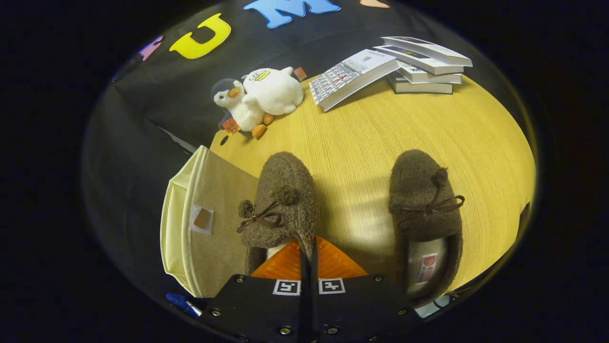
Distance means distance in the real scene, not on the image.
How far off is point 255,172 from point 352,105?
0.319 meters

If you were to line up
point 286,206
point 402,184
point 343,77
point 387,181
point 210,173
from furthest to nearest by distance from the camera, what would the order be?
point 343,77 → point 387,181 → point 210,173 → point 402,184 → point 286,206

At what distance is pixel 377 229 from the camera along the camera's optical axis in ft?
0.701

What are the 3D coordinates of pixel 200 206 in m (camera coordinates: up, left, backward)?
(-0.044, 0.141, -0.163)

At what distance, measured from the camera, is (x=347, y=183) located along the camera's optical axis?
26.9 centimetres

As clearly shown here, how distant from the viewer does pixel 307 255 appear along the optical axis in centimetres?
10.7

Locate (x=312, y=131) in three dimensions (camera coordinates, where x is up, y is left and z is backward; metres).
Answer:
(0.126, -0.009, -0.357)

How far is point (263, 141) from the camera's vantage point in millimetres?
435

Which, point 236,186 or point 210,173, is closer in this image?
point 210,173

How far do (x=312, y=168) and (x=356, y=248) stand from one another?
0.192 m

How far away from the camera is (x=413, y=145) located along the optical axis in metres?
0.231

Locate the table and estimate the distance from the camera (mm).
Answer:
(361, 138), 287 mm

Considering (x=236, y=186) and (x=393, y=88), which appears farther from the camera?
(x=393, y=88)

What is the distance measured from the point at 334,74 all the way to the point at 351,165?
32.0cm

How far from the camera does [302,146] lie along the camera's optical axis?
1.159 ft

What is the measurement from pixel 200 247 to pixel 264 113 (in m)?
0.439

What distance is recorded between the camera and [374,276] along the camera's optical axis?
6.6cm

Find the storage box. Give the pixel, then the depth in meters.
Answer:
[209,224], 0.166 meters

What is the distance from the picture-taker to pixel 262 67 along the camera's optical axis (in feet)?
1.697
